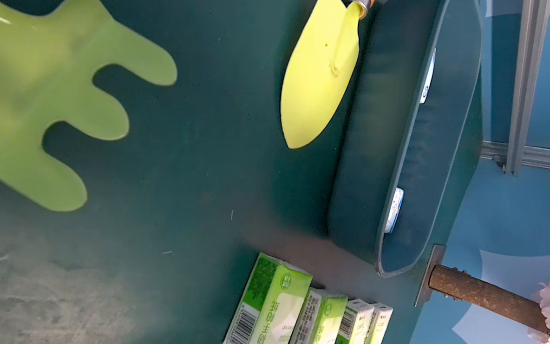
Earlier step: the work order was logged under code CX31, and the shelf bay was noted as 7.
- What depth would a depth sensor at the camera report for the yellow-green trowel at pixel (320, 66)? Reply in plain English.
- Seen from the camera, the yellow-green trowel at pixel (320, 66) lies at a depth of 234 mm.
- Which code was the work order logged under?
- Code CX31
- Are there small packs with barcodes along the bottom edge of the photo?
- Yes, there are small packs with barcodes along the bottom edge.
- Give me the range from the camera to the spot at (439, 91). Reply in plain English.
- Along the camera's viewing axis, the spot at (439, 91) is 361 mm out.
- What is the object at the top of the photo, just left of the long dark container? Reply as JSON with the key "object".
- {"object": "trowel"}
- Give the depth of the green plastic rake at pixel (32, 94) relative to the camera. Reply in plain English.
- Seen from the camera, the green plastic rake at pixel (32, 94) lies at a depth of 124 mm.
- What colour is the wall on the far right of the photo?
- The wall on the far right is blue.
